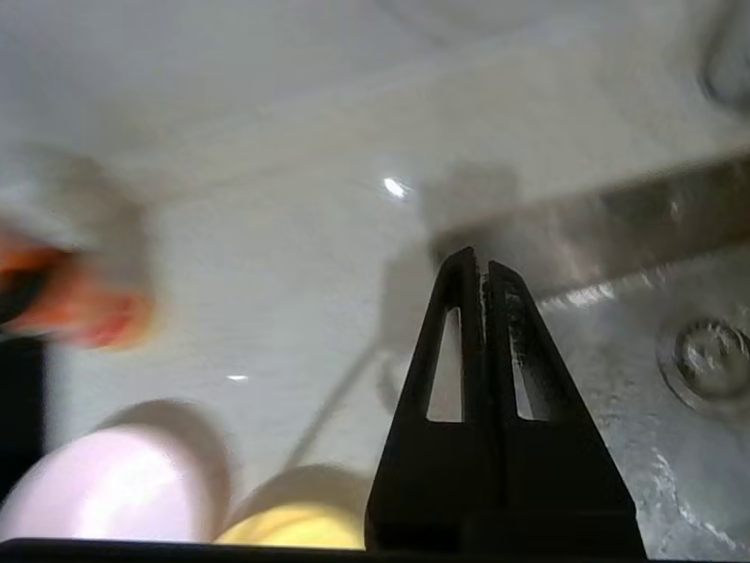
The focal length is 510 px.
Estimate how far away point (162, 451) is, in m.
0.342
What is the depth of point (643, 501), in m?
0.473
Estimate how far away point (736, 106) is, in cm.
37.4
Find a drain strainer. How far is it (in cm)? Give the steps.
Position in the image: (714, 350)
Endpoints: (713, 414), (717, 317)
Span in pixels = √((717 - 713)² + (414 - 317)²) = 97 px
True span ≈ 9.6 cm
Depth = focal length · true span / span in pixels = 510 · 9.6 / 97 = 50.5 cm
